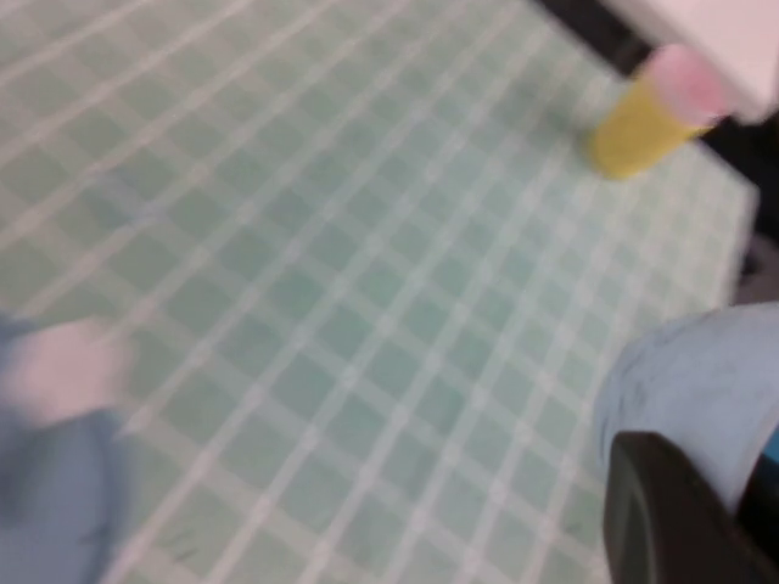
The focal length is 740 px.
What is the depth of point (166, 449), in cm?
36.8
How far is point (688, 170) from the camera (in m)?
0.767
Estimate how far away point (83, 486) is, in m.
0.337
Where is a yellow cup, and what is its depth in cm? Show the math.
Location: (672, 102)
Opposite edges: (627, 91), (679, 144)
Size in the image = sqrt((679 - 627)^2 + (144 - 91)^2) = 74 px
True size: about 6.2 cm
Distance = focal length * true size / size in the image = 740 * 6.2 / 74 = 62.0 cm
